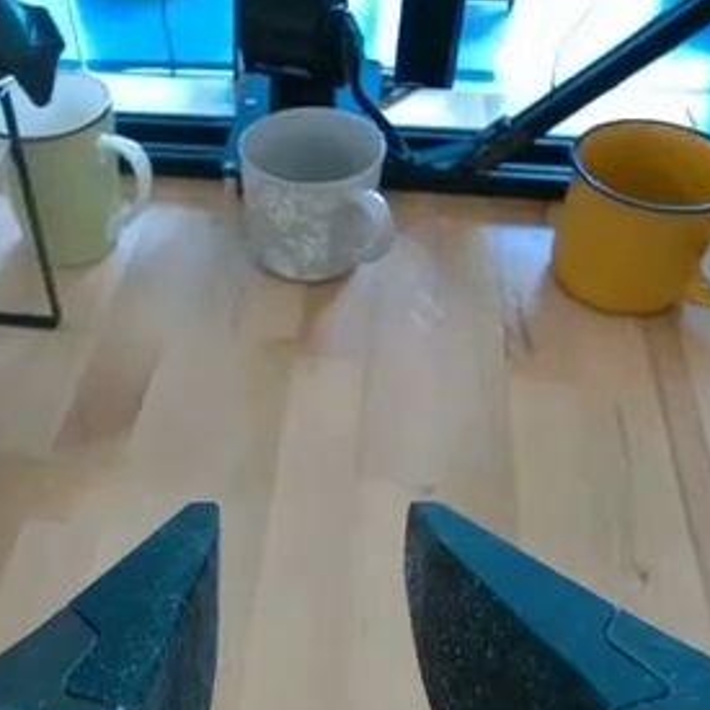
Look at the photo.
Q1. To get the pale mug at column 65, row 130 over to the grey-beige patterned coffee mug at column 318, row 225, would it have to go right or left in the image? Format: JSON
A1. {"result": "right"}

Q2. Looking at the gripper camera image, is the pale mug at column 65, row 130 narrower than 4cm? Format: JSON
A2. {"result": false}

Q3. The amber-yellow mug at column 657, row 184 is fixed in place; which horizontal direction should the grey-beige patterned coffee mug at column 318, row 225 be shifted to reach it? Format: JSON
A3. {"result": "right"}

Q4. Based on the photo, is the grey-beige patterned coffee mug at column 318, row 225 too wide to grip with fingers that open to 20cm? Format: JSON
A4. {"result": false}

